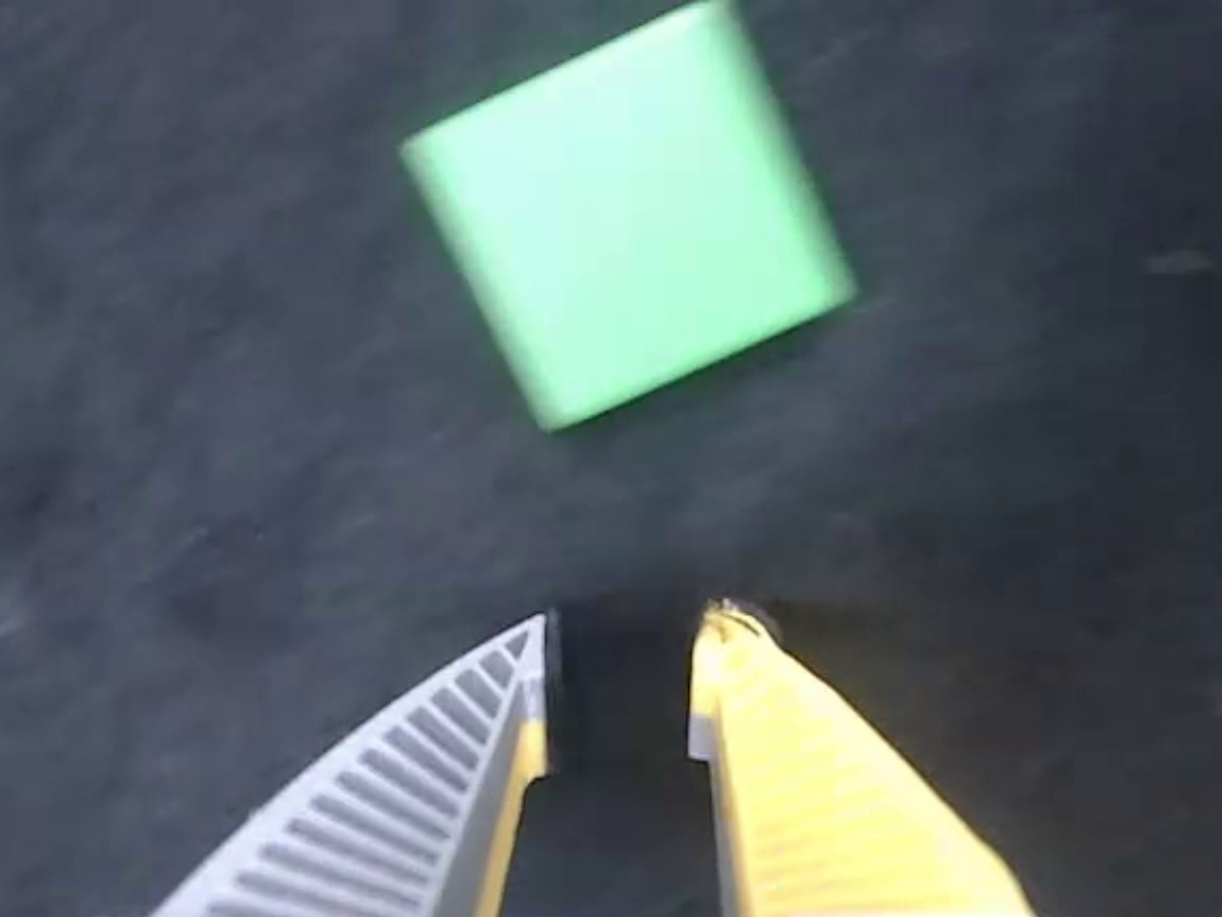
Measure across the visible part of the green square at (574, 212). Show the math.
Physical size: about 4.2 cm
Edges: (457, 265), (783, 119)
Size in the image = sqrt((783 - 457)^2 + (265 - 119)^2) = 357 px
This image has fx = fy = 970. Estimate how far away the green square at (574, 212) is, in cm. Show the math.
Distance from the camera = focal length * physical size / size in the image = 970 * 4.2 / 357 = 11.4 cm
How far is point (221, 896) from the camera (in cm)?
8.1
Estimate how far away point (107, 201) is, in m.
0.114
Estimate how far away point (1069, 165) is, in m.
0.116
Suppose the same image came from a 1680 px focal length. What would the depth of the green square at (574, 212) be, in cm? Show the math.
Distance from the camera = focal length * physical size / size in the image = 1680 * 4.2 / 357 = 19.8 cm
